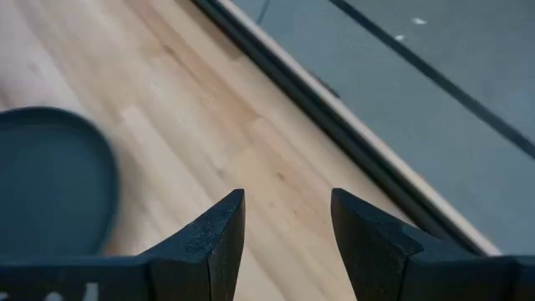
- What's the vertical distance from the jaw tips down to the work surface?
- Approx. 0.150 m
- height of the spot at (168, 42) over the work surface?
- Approx. 0.000 m
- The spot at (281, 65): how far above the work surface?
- Approx. 0.017 m
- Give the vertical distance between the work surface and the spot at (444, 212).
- Approx. 0.016 m
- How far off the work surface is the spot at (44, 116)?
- Approx. 0.016 m
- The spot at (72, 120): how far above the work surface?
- Approx. 0.018 m
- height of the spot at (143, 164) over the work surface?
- Approx. 0.000 m
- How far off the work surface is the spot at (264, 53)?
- Approx. 0.016 m
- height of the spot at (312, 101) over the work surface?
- Approx. 0.016 m
